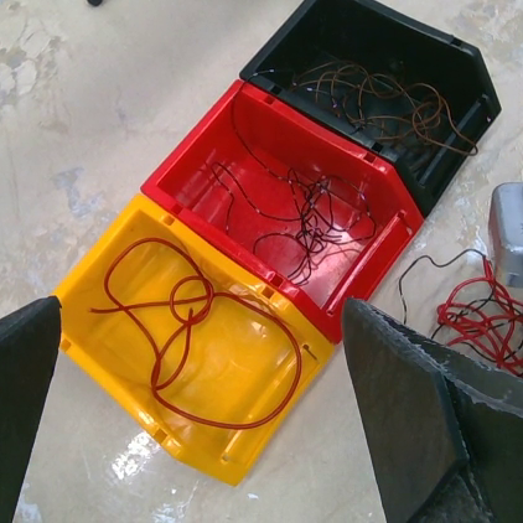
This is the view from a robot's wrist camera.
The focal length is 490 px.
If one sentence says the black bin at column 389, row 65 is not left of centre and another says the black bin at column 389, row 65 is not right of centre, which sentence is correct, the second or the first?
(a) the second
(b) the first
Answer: b
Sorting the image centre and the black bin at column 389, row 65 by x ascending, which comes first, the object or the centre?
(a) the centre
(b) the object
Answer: a
